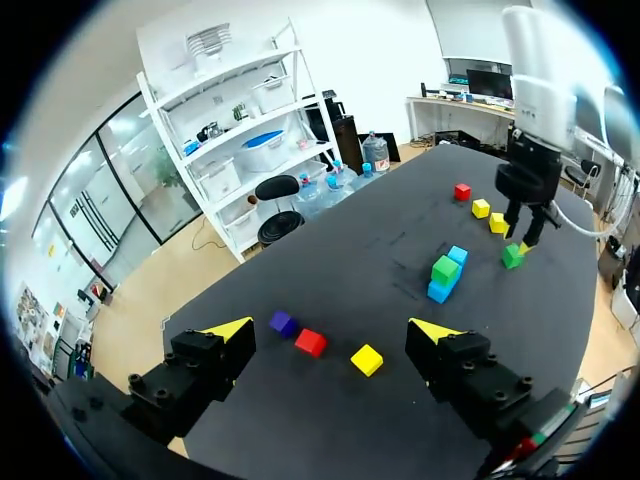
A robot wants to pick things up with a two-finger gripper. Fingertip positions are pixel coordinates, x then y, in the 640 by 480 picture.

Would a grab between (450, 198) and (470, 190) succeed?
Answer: Yes

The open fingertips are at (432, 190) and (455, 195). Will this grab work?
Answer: No

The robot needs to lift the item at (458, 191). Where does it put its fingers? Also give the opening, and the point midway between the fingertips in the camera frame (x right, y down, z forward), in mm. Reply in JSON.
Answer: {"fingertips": [[450, 193], [473, 197]], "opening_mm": 64, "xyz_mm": [331, -123, 444]}

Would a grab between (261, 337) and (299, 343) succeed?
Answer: No

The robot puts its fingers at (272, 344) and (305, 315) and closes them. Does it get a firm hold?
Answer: Yes

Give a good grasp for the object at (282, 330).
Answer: [[275, 340], [294, 313]]

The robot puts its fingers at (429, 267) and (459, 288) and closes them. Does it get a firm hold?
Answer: Yes

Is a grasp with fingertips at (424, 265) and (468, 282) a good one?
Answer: Yes

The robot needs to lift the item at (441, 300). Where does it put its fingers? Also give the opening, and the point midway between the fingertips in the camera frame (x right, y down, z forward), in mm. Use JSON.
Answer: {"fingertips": [[432, 260], [468, 279]], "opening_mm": 70, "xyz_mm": [190, 40, 292]}

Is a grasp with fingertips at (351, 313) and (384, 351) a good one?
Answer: No

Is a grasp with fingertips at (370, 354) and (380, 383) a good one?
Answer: No

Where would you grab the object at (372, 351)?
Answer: [[353, 375], [381, 349]]

